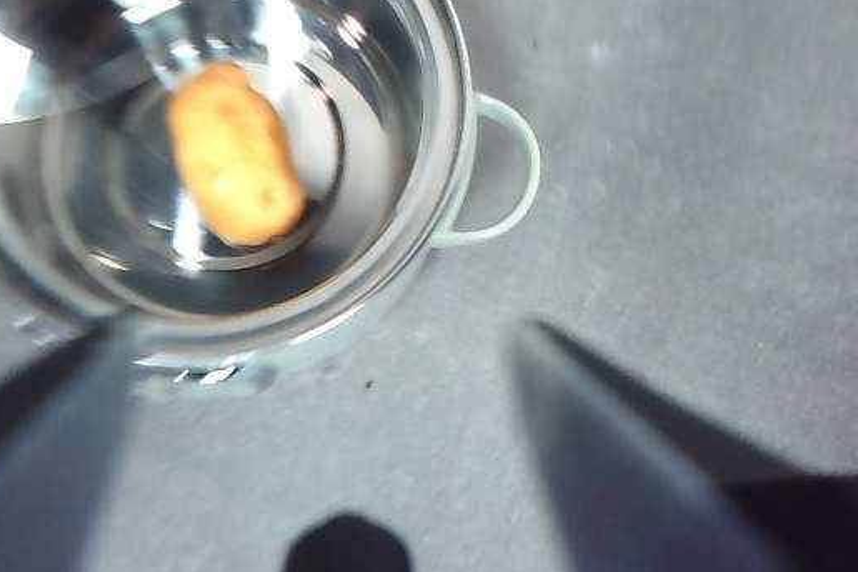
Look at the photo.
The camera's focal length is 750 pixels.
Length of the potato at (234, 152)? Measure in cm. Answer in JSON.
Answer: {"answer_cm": 9.1}
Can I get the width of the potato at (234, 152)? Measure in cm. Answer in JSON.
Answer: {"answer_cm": 5.4}
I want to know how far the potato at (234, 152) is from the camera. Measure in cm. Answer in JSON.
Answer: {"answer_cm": 34.8}
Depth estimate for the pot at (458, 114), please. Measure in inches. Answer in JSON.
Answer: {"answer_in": 12.8}
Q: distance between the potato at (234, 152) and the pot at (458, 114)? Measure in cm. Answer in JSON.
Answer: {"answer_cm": 10.4}
